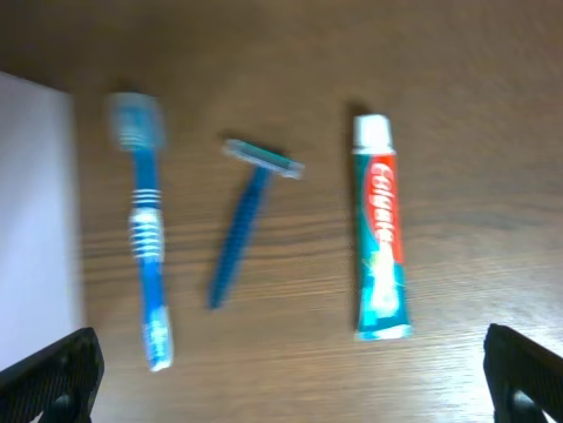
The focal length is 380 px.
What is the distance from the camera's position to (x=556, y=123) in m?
0.24

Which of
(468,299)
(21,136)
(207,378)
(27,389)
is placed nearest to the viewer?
(27,389)

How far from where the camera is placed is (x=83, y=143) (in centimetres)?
27.0

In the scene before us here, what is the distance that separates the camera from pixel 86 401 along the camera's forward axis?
9.0 cm

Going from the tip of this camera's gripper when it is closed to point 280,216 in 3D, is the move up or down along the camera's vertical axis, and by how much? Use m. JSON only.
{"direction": "up", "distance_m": 0.031}

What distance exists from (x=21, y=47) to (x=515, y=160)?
1.139ft

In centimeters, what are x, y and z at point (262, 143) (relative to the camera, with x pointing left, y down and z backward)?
(1.3, -4.6, -25.9)

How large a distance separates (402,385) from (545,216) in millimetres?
149

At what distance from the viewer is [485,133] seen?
0.24 m

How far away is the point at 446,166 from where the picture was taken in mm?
249

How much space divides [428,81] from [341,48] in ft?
0.20

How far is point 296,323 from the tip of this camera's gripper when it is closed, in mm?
179

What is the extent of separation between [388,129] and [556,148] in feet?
0.35

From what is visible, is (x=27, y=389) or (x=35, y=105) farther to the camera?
(x=35, y=105)

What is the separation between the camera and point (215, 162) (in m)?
0.26

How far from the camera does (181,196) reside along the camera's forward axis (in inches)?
10.52

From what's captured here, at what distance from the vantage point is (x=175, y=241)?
0.27 m

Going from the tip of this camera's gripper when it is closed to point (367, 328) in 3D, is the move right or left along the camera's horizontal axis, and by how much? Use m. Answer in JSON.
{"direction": "right", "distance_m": 0.058}

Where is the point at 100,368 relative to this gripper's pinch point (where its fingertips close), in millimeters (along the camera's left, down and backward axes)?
(46, 6, -2)

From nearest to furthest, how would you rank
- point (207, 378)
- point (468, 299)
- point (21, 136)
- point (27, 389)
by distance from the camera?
point (27, 389)
point (21, 136)
point (468, 299)
point (207, 378)

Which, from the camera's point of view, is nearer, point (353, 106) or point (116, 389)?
point (353, 106)

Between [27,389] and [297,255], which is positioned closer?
[27,389]

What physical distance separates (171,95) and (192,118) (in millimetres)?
21

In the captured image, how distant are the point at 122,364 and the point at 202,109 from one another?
0.644 ft

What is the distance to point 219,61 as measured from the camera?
256 mm

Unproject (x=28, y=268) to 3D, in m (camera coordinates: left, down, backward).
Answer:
(0.157, 0.035, -0.234)

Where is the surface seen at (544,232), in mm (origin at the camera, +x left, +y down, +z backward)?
(-173, 14, -247)
